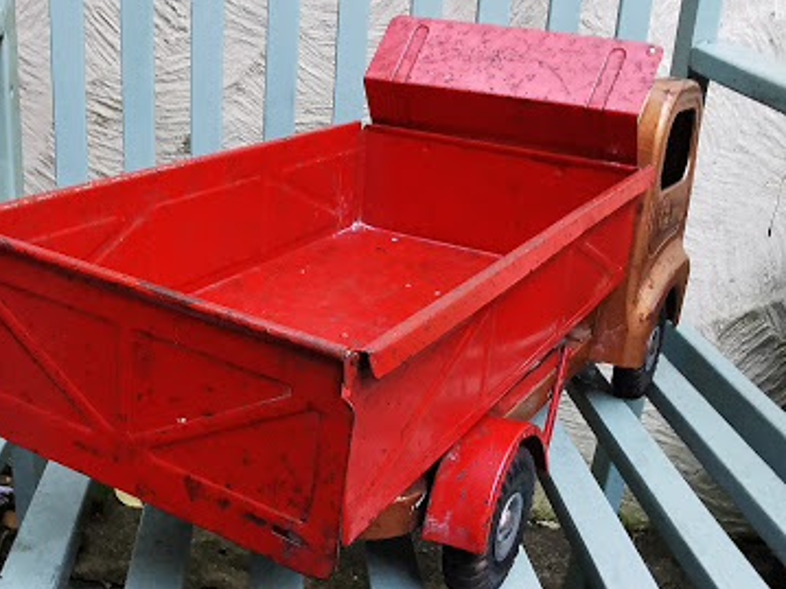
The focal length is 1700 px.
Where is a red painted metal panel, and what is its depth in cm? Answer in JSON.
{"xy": [513, 86], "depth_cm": 94.5}
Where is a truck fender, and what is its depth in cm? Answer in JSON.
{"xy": [476, 480], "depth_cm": 72.6}
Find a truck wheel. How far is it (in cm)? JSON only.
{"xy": [500, 539], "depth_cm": 75.4}
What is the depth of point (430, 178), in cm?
99.6
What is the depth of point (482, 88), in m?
0.95
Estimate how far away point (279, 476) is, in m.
0.66
